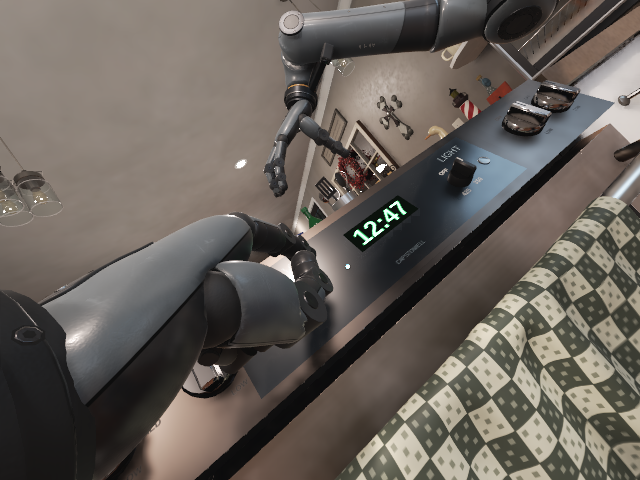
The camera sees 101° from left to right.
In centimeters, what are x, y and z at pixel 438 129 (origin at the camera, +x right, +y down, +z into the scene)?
(67.0, -62.5, 150.1)

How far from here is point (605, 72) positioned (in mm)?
488

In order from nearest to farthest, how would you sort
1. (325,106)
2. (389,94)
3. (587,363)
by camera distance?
(587,363), (389,94), (325,106)

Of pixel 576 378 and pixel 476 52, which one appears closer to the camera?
pixel 576 378

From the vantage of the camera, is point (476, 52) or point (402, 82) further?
point (402, 82)

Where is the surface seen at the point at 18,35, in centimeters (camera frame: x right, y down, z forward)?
(-124.2, -84.2, 109.4)

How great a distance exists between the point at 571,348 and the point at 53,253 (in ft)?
10.400

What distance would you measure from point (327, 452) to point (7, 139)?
2.099 metres

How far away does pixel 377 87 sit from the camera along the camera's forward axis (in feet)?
7.238

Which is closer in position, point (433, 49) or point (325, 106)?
point (433, 49)

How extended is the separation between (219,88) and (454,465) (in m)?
2.309

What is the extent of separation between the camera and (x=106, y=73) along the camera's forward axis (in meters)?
1.404

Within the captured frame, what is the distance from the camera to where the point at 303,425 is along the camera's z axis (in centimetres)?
21.1

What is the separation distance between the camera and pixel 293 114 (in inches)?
18.83

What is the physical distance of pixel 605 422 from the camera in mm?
189

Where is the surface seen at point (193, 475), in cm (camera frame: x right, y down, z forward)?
(-8.5, 15.8, 17.9)

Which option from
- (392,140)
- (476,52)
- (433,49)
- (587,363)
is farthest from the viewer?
(392,140)

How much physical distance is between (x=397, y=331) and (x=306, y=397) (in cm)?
10.0

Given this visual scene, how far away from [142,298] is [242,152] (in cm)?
295.6

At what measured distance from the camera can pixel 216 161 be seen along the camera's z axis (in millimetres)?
2611

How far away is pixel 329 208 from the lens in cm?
440.0

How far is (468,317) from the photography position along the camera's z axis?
26.1 cm

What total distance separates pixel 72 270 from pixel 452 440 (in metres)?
3.474
